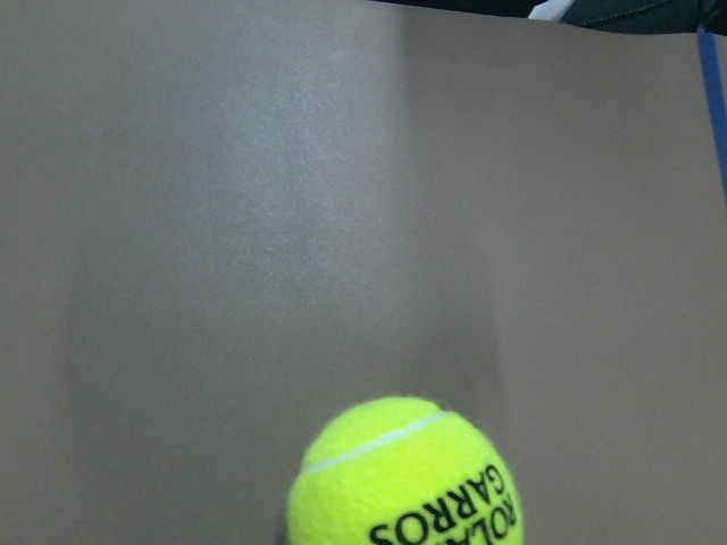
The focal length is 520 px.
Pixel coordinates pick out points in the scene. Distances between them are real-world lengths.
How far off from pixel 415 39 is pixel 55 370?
21.0 cm

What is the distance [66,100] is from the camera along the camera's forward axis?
20.6 centimetres

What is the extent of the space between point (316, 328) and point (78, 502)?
9.6 centimetres

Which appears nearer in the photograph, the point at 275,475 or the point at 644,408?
the point at 275,475

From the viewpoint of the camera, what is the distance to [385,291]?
211 millimetres

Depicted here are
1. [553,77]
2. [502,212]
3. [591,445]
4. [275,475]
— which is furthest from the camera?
[553,77]

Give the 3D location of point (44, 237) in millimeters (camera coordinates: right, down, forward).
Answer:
(-115, -12, 189)

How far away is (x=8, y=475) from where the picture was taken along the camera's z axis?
0.165 metres

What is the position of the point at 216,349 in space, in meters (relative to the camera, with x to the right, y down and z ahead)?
(-0.054, 0.029, 0.191)

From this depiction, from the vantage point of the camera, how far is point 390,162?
23.0 cm

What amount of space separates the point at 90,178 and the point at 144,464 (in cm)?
10.7

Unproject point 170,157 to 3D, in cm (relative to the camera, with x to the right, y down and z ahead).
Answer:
(-7.7, -4.5, 20.9)

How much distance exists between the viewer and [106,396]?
178 millimetres

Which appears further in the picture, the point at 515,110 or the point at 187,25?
the point at 515,110

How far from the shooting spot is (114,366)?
0.182m

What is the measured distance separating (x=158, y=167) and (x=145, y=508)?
12.4 cm

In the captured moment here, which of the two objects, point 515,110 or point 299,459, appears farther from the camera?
point 515,110

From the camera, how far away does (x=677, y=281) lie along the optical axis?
0.245m

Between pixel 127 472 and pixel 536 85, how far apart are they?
245 millimetres

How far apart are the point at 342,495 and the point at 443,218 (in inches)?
5.18

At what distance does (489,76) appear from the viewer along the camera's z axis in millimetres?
257

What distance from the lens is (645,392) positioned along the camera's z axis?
0.224 meters

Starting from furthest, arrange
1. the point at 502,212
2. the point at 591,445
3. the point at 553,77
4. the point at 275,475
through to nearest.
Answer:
1. the point at 553,77
2. the point at 502,212
3. the point at 591,445
4. the point at 275,475
